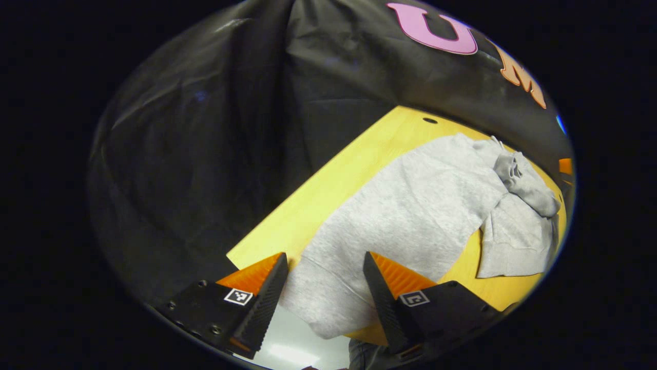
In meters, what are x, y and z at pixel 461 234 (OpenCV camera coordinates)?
(0.164, 0.066, 0.143)

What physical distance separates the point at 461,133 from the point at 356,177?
0.310 meters

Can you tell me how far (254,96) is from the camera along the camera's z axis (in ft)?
1.174

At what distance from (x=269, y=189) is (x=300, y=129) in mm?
311

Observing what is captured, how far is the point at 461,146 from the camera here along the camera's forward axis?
277mm

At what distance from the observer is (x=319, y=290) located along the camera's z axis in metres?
0.122

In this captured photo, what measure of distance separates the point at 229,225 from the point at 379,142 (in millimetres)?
501

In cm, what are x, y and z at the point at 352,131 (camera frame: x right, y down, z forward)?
(10.3, -26.4, 64.6)

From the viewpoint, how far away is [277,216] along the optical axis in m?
0.198

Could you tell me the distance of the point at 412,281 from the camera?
3.21 inches

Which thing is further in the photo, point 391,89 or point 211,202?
point 391,89

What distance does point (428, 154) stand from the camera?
26.8cm

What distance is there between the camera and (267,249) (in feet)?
0.540

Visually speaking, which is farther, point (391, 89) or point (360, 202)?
point (391, 89)

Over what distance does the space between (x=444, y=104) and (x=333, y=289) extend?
696 mm

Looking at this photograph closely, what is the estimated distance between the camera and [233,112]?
31.8cm
